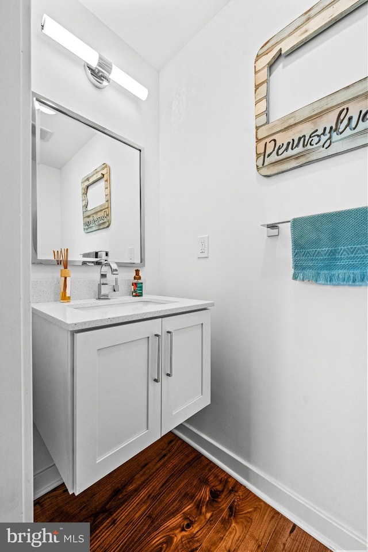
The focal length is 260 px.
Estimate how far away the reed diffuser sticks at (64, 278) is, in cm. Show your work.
Endpoints: (60, 248), (68, 302)
Real size ≈ 24.9 cm
Size in the image = √((68 − 60)² + (302 − 248)²) = 55 px
Distance from the camera = focal length × real size / size in the image = 260 × 24.9 / 55 = 117.7 cm
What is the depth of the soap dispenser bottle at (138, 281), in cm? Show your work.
Endpoints: (137, 268), (137, 297)
Real size ≈ 16.1 cm
Size in the image = 297 − 268 = 29 px
Distance from the camera = focal length × real size / size in the image = 260 × 16.1 / 29 = 144.3 cm
